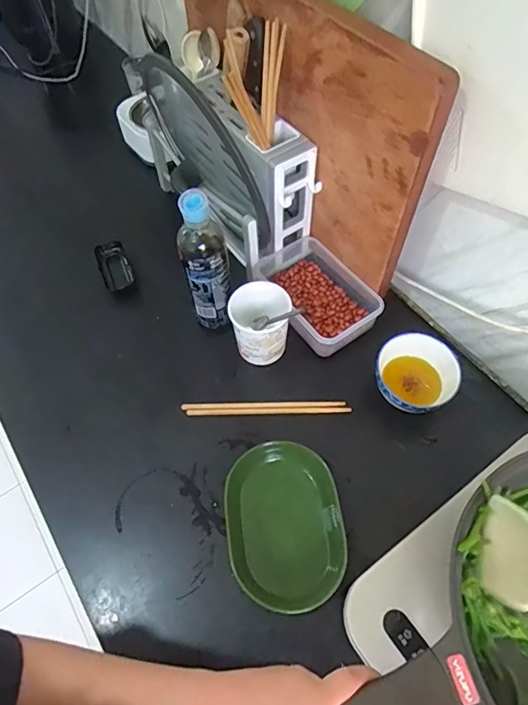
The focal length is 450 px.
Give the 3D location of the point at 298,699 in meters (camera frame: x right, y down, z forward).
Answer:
(0.027, 0.265, 0.348)

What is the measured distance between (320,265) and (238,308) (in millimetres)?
199

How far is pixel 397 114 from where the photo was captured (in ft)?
1.57

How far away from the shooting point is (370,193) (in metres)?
0.57

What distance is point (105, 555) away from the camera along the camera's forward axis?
566mm

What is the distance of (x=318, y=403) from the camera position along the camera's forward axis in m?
0.66

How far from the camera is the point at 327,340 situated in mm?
647

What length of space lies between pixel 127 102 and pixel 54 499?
750 mm

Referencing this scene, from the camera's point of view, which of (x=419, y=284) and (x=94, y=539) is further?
(x=419, y=284)

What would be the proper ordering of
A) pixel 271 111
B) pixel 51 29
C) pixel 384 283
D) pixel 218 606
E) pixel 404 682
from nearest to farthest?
pixel 404 682
pixel 218 606
pixel 271 111
pixel 384 283
pixel 51 29

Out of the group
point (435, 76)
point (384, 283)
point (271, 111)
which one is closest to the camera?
point (435, 76)

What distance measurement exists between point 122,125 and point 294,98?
461 mm

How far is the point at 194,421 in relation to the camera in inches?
25.76

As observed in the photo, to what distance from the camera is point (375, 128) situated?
512mm

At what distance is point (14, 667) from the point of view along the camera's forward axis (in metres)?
0.33

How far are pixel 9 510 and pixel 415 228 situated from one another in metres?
1.28

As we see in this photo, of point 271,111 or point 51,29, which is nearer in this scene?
point 271,111

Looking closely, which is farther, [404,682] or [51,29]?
[51,29]

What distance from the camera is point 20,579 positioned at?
1217 millimetres

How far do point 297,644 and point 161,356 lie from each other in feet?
1.38

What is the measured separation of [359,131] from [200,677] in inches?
22.23

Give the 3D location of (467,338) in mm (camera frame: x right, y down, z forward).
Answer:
(303, -21, 675)

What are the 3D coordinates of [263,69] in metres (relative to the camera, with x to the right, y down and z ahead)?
(0.000, -0.352, 0.566)
